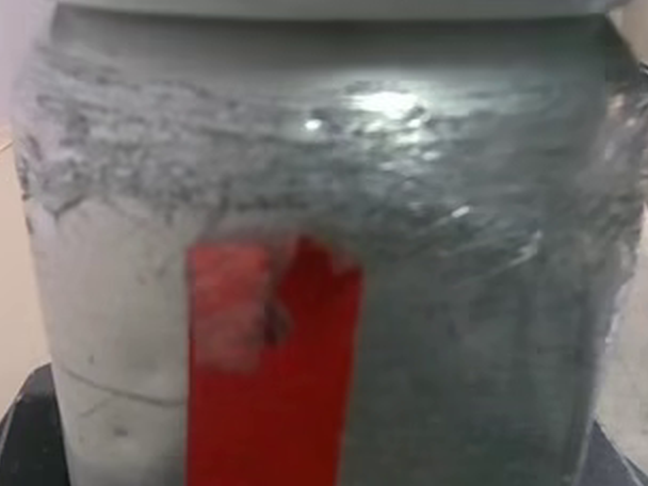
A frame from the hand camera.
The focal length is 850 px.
So how far away from us is the spot at [105, 352] in this picture?
a. 11.4 centimetres b. 5.7 centimetres c. 2.8 centimetres
=> b. 5.7 centimetres
how far is it the spot at [267, 131] to the spot at [420, 184]
=> 1.1 centimetres
how far away is the spot at [446, 465] from the camera in this shot
a. 9.2 centimetres b. 5.7 centimetres
=> b. 5.7 centimetres
What is the distance between the camera and the spot at [420, 184]?
a. 3.2 centimetres b. 5.7 centimetres
=> b. 5.7 centimetres
What depth does the camera see the spot at [644, 133] at?
a. 3.2 centimetres b. 6.4 centimetres
=> b. 6.4 centimetres
Find the depth of the spot at [120, 271].
a. 32.0 centimetres b. 5.7 centimetres c. 18.0 centimetres d. 10.1 centimetres
=> b. 5.7 centimetres
